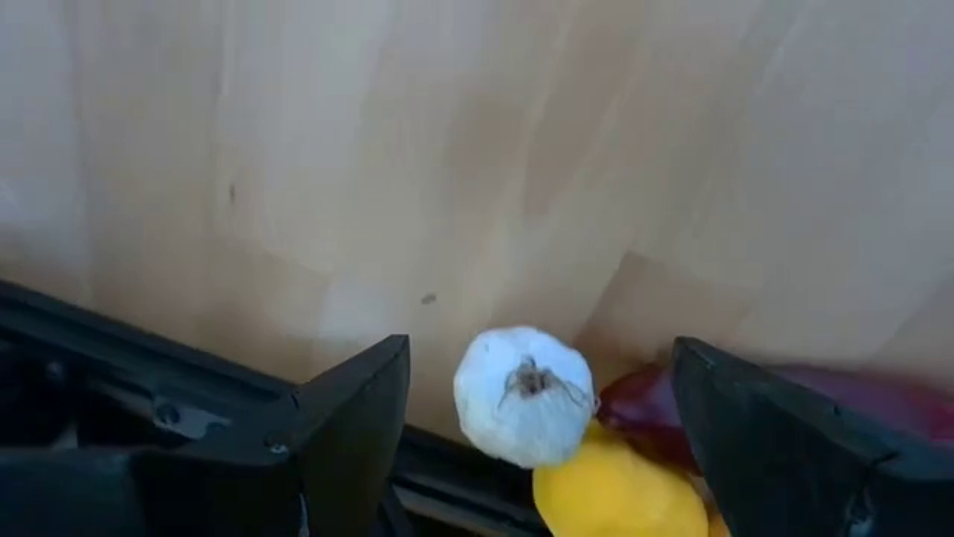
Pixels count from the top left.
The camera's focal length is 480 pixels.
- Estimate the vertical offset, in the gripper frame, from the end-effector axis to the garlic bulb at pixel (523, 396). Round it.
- 3 cm down
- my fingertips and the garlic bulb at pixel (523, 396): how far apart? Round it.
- approximately 5 cm
